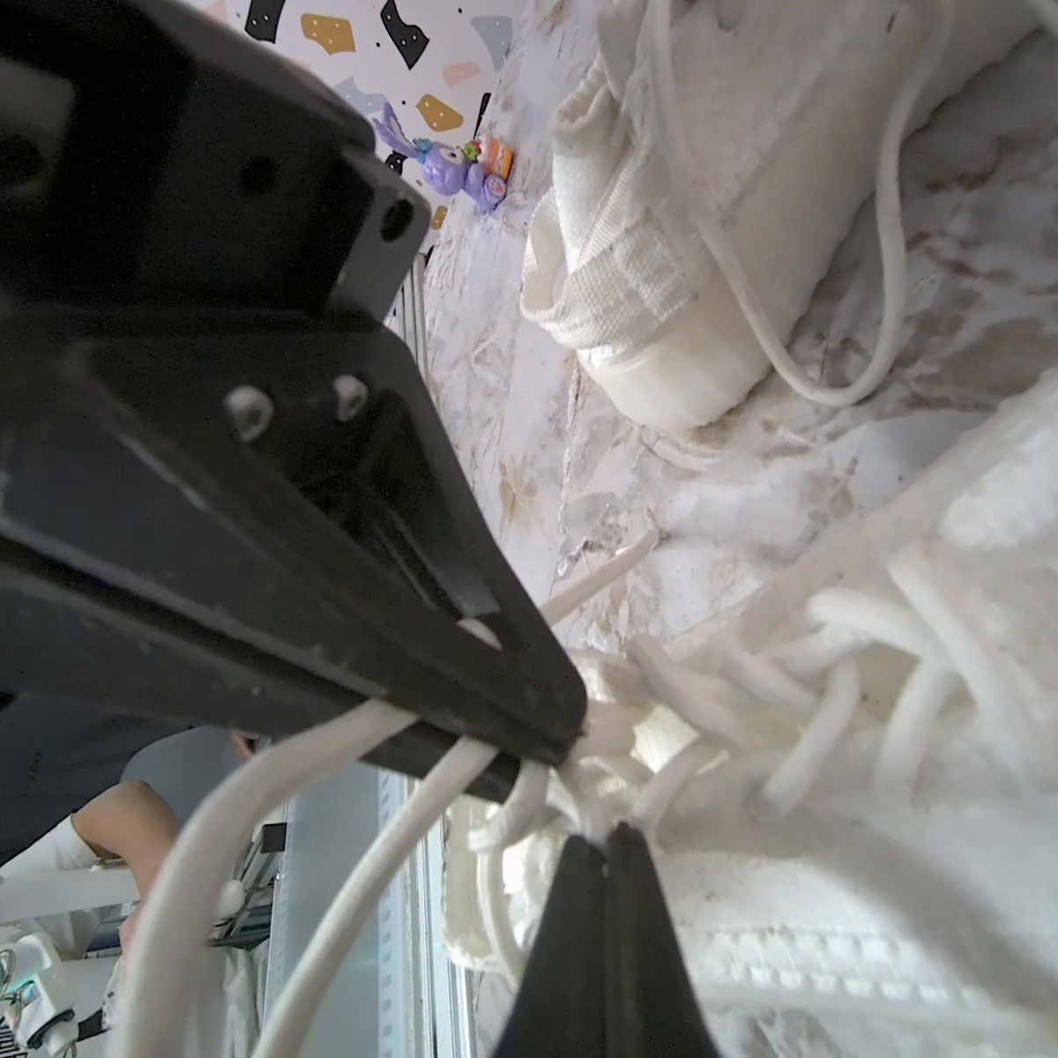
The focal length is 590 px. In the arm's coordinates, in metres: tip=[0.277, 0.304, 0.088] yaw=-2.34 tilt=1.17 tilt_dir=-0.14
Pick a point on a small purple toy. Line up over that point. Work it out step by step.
Small purple toy: at (462, 172)
Going straight down, the gripper lands at: (611, 863)
Offset right in the image ≈ -0.219 m
Offset up in the image ≈ 0.377 m
Image right, in the arm's axes = (cos(yaw), sin(yaw)) = (cos(-2.34), sin(-2.34)) = (-0.696, -0.718)
Image up, in the arm's axes = (-sin(yaw), cos(yaw)) = (0.718, -0.696)
Move = offset right × image right + offset up × image up = -0.219 × (-0.696, -0.718) + 0.377 × (0.718, -0.696) = (0.423, -0.105) m
New position = tip + move = (0.277, 0.304) + (0.423, -0.105) = (0.700, 0.199) m
Distance to move = √(0.423² + (-0.105)²) = 0.436 m
Lined up to begin with (within 0.02 m)? 0.436 ≥ 0.02, so no
